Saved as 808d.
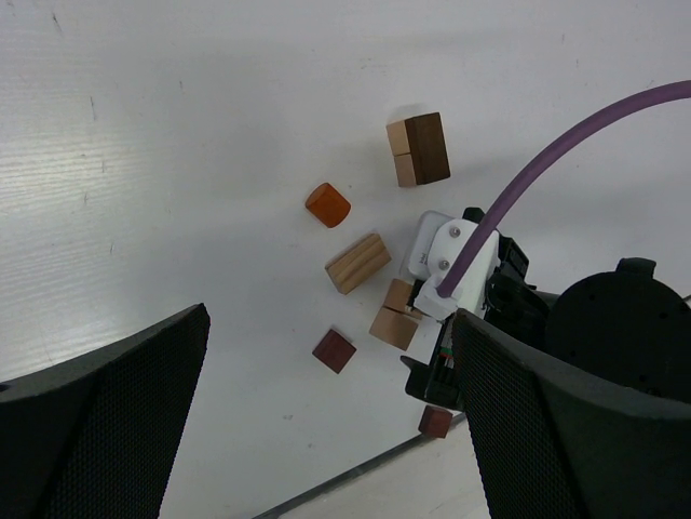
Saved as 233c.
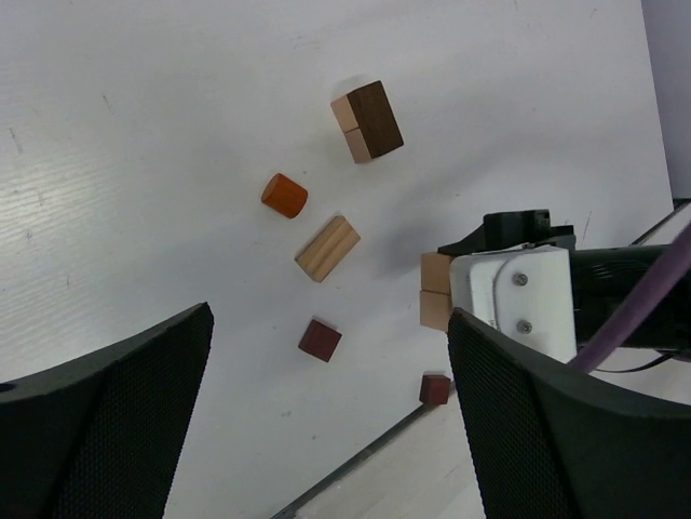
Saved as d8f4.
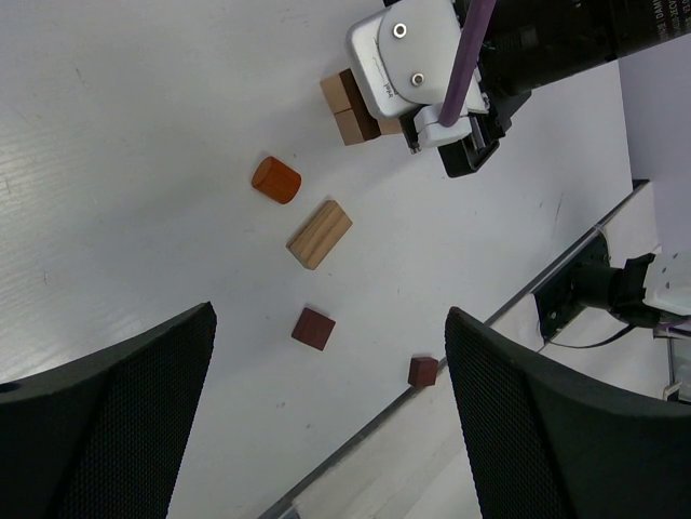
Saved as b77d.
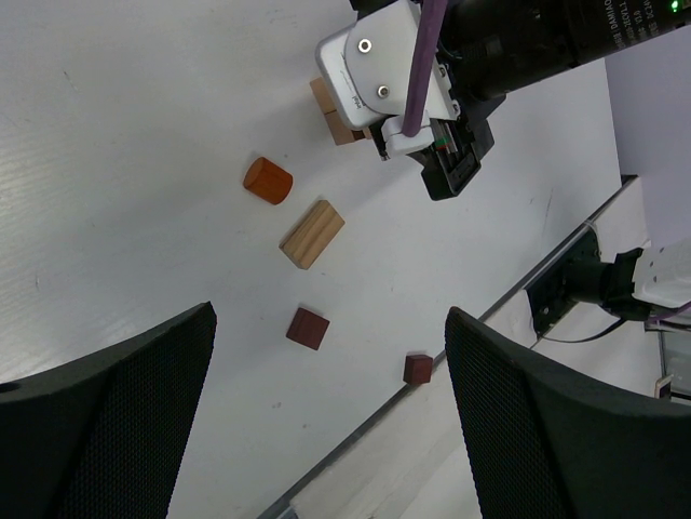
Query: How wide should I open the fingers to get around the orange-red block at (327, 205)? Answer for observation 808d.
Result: 1.4 inches
